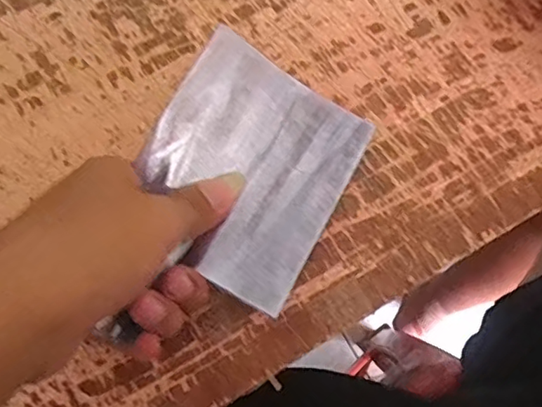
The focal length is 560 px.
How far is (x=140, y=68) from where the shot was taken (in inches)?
13.41

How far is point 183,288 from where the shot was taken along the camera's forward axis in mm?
260

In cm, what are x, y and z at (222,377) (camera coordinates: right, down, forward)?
(-2.5, 8.9, 28.8)

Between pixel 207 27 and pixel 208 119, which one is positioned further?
pixel 207 27

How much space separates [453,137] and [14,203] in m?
0.252

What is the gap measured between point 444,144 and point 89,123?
0.679 ft

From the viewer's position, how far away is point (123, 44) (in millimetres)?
346

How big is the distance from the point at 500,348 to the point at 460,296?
39.8 cm

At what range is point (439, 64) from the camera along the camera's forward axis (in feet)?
1.096

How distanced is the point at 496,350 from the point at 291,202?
326 millimetres

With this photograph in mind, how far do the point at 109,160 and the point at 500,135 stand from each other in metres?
0.216

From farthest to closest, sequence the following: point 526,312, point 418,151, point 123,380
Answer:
point 526,312 → point 418,151 → point 123,380

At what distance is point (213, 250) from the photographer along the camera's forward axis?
11.13 inches

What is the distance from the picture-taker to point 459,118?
32.4 cm

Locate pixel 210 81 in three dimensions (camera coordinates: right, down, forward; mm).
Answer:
(-32, -65, 301)

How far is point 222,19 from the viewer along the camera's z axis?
0.349 meters

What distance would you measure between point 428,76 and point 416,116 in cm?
2.7

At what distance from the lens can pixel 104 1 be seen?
355mm

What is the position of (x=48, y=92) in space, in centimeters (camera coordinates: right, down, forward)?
(-13.4, -6.6, 33.7)

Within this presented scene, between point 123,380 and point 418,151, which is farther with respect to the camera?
point 418,151

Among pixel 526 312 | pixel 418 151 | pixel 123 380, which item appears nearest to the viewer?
pixel 123 380

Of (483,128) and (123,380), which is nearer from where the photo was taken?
(123,380)

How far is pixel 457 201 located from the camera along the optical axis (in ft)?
1.019
